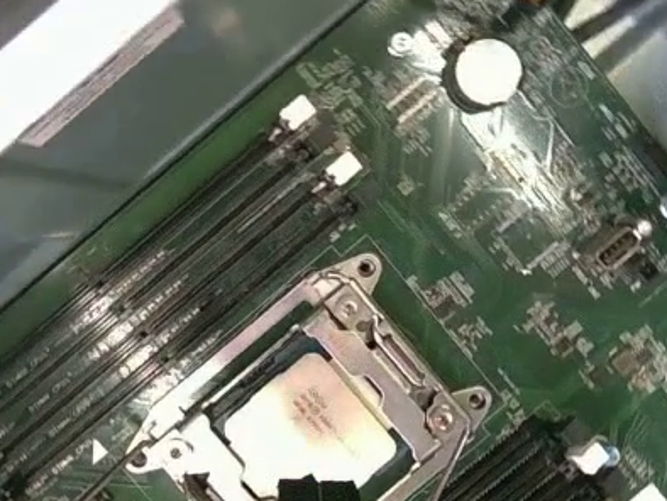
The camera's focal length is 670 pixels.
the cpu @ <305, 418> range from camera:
20.8 centimeters
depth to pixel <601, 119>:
22.1 centimeters
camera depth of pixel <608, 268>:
22.4 centimeters
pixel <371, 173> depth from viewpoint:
21.4 centimeters
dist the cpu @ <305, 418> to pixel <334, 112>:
9.6 centimeters
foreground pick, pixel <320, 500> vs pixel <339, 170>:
pixel <320, 500>
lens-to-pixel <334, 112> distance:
21.2 centimeters
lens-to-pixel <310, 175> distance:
20.6 centimeters
